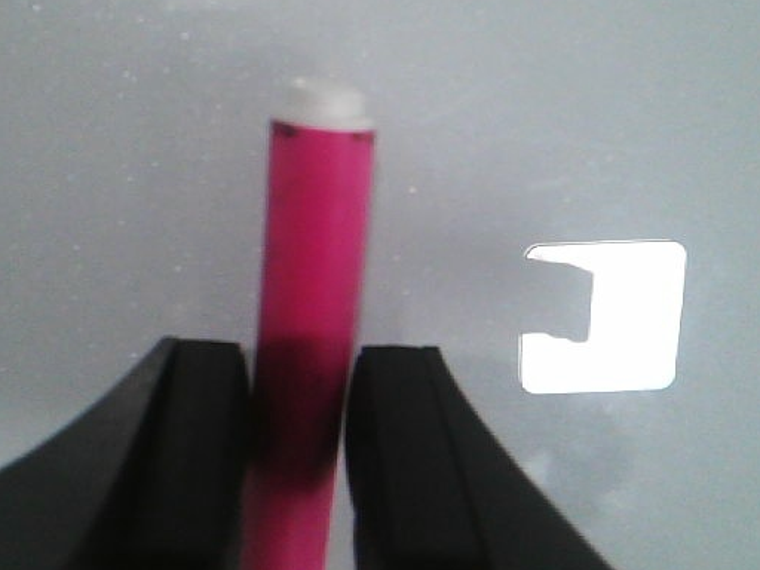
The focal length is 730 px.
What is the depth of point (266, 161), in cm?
15.3
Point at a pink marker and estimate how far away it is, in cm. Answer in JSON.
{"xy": [324, 137], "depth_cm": 9.5}
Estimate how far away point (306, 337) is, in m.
0.104
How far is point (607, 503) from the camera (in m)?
0.171
